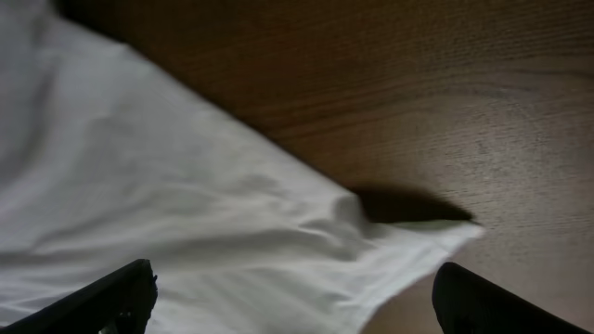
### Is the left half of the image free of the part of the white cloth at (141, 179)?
no

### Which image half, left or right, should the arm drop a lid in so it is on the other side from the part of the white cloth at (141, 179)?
right

